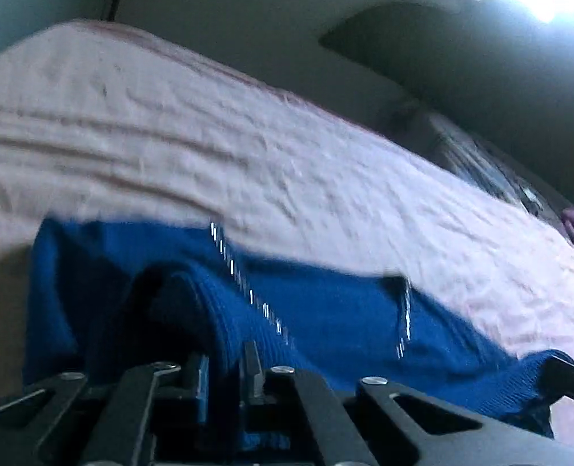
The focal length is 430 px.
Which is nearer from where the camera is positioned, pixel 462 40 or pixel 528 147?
pixel 462 40

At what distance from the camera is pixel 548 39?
4.279ft

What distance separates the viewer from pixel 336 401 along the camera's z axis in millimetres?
85

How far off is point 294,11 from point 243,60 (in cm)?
26.6

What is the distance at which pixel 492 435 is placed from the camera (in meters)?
0.07

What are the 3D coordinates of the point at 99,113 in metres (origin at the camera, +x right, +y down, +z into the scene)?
(-0.187, -0.124, 0.390)

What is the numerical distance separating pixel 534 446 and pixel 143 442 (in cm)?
7.2

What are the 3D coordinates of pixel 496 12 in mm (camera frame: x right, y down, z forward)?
(803, -811, 1286)

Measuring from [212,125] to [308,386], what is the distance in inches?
16.71

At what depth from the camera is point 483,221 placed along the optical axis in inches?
27.20

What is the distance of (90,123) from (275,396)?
1.182ft

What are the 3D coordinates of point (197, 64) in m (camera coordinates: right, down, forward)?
(-0.135, -0.267, 0.621)

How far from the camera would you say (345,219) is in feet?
1.49

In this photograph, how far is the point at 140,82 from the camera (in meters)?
0.49

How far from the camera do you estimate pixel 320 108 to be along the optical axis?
704mm

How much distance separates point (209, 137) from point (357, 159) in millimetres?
242

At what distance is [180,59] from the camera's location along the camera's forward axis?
1.999 ft

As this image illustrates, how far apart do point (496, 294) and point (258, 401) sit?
50.1 cm

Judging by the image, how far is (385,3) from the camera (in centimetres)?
131.1

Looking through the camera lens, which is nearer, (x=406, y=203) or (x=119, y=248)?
(x=119, y=248)

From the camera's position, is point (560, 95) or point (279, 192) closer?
point (279, 192)

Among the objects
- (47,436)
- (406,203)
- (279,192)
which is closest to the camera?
(47,436)

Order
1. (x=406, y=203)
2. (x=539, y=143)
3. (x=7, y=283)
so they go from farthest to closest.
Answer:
(x=539, y=143) → (x=406, y=203) → (x=7, y=283)
